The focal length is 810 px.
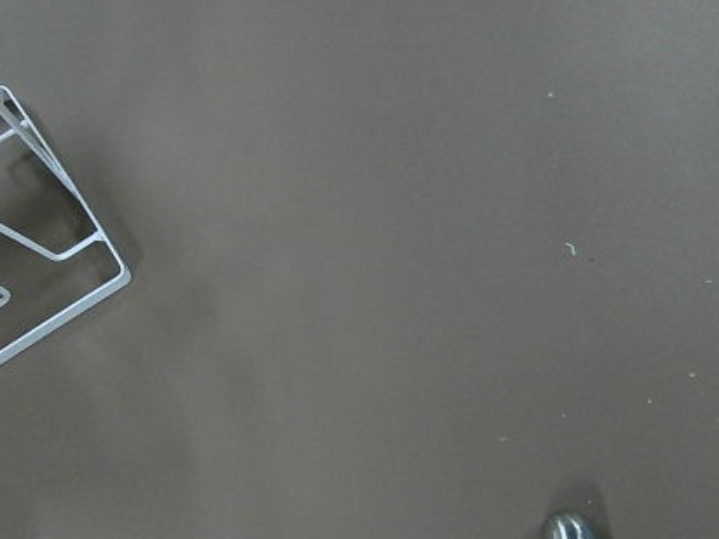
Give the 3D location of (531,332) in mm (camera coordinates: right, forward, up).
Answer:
(86, 419, -32)

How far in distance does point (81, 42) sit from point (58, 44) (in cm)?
1.3

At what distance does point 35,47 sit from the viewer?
0.449 m

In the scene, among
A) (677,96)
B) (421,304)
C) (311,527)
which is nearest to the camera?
(311,527)

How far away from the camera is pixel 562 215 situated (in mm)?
435

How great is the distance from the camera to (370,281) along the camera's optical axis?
0.422 meters

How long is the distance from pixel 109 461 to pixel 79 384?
0.042 meters

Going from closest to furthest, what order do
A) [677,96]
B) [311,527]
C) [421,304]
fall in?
1. [311,527]
2. [421,304]
3. [677,96]

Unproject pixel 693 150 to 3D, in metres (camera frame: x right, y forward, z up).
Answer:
(0.174, 0.446, 0.062)

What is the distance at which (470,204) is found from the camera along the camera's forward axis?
435 millimetres

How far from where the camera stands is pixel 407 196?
0.435 meters

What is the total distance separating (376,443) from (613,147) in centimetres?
20.1

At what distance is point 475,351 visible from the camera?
1.362ft

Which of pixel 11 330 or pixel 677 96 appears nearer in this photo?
pixel 11 330

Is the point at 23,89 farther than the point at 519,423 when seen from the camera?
Yes

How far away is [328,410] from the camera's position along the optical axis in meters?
0.405

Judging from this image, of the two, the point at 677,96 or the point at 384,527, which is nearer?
the point at 384,527

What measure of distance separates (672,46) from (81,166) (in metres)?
0.328

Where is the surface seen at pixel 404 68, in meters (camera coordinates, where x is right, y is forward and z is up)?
(0.024, 0.453, 0.110)

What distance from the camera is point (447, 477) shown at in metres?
0.399

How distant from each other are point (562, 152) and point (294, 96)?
14.6 centimetres

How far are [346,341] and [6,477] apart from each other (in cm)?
18.5

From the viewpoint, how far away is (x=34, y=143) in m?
0.391
